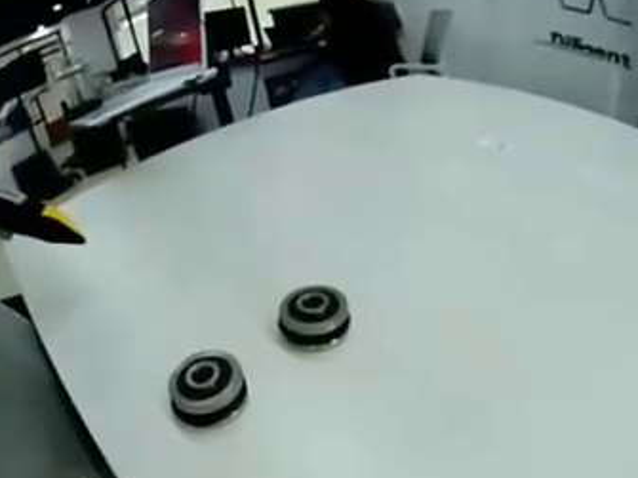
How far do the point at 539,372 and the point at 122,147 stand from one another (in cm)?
273.8

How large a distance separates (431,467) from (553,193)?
1.163 ft

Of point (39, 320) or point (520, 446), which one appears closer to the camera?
point (520, 446)

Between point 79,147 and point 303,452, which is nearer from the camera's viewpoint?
point 303,452

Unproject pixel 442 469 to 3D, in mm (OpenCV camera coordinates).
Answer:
(62, 103, 160)

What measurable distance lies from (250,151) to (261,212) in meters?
0.211

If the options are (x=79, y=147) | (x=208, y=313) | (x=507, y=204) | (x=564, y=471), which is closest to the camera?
(x=564, y=471)

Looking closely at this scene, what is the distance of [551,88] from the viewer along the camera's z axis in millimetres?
1479

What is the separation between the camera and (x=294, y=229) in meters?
0.358

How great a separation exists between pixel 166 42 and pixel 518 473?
0.913m

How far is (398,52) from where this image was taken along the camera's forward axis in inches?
84.30

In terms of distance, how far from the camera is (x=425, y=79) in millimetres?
1026

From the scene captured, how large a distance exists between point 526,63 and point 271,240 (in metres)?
1.799

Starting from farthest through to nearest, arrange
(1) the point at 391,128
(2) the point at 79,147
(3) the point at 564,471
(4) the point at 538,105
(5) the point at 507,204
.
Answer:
(2) the point at 79,147 > (4) the point at 538,105 > (1) the point at 391,128 > (5) the point at 507,204 > (3) the point at 564,471

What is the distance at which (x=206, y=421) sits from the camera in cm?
18.7

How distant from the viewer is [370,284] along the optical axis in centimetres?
28.1

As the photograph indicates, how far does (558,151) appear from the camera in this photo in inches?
20.53

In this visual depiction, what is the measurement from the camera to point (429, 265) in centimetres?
29.5

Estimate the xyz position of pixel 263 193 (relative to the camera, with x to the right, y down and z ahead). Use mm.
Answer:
(-58, -50, 433)

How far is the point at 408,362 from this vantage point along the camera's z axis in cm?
21.8

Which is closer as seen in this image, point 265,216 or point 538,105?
point 265,216

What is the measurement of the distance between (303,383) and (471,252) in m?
0.177

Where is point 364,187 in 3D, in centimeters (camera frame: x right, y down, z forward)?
(4.8, -5.5, 42.0)
